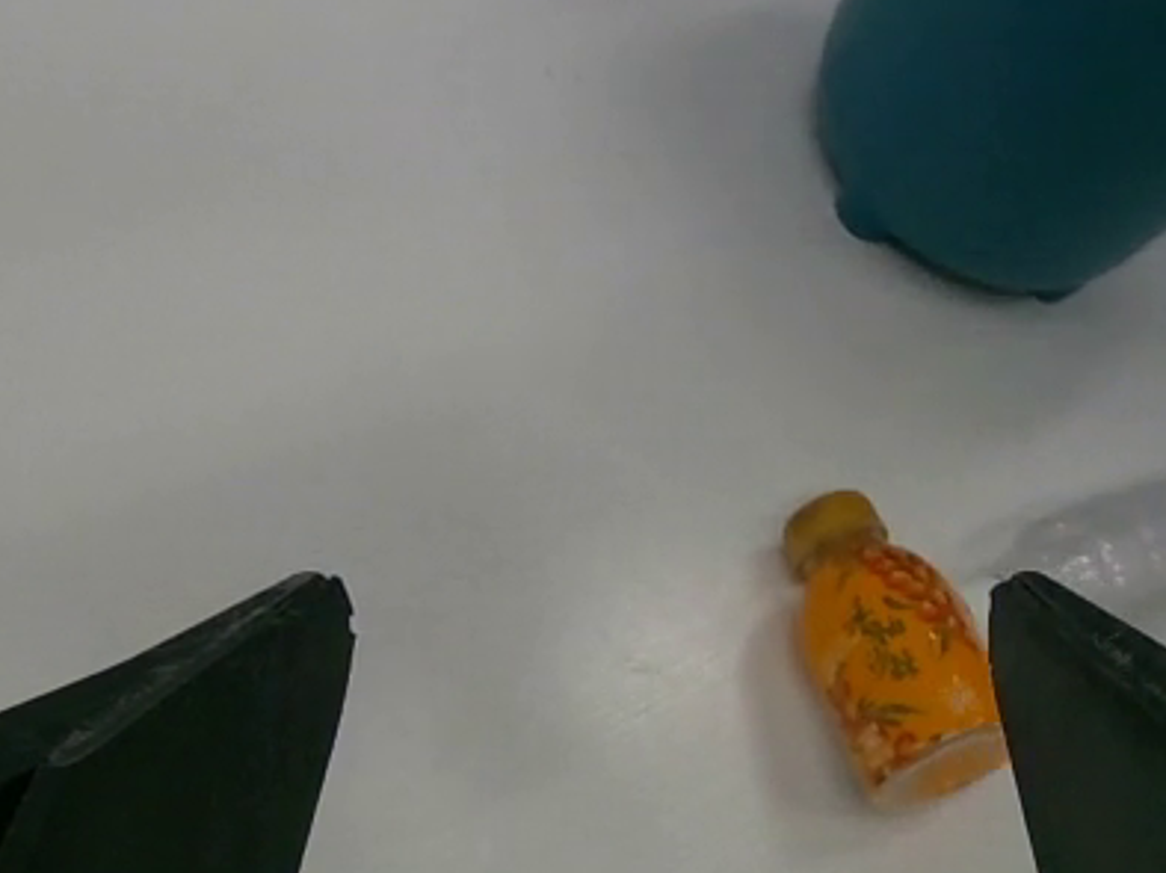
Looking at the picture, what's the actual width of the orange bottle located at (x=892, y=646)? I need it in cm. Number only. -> 6.1
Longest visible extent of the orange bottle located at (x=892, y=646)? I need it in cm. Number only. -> 12.1
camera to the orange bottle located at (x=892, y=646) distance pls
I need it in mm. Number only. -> 402
